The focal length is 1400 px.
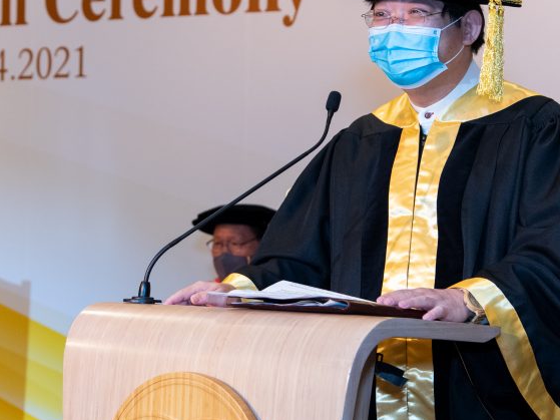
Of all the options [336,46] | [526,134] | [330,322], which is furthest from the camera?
[336,46]

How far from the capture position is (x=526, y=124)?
224 cm

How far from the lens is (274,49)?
5.64 metres

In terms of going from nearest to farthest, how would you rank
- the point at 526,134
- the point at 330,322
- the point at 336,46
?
the point at 330,322 < the point at 526,134 < the point at 336,46

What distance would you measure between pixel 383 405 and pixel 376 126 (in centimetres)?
49

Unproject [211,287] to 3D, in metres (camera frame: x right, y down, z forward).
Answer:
(-0.10, 0.11, 2.03)

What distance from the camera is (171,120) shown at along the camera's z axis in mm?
5827

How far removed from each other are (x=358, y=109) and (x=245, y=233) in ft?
3.34

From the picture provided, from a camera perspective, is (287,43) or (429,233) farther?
(287,43)

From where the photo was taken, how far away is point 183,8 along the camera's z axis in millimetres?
5861

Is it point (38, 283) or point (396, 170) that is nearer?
point (396, 170)

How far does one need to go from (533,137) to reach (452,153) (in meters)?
0.13

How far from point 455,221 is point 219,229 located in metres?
2.36

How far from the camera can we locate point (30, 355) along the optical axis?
20.1ft

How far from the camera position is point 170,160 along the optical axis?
5.82 m

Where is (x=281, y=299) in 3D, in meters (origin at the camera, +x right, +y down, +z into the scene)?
(0.00, 0.12, 1.84)

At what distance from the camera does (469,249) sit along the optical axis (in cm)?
221

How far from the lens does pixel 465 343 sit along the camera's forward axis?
204 centimetres

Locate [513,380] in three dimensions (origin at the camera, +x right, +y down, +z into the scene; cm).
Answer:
(33, 24, 203)

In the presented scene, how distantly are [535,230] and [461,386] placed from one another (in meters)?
0.27

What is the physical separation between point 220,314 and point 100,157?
13.8 feet

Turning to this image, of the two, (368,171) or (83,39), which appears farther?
(83,39)

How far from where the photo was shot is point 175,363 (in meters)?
1.83
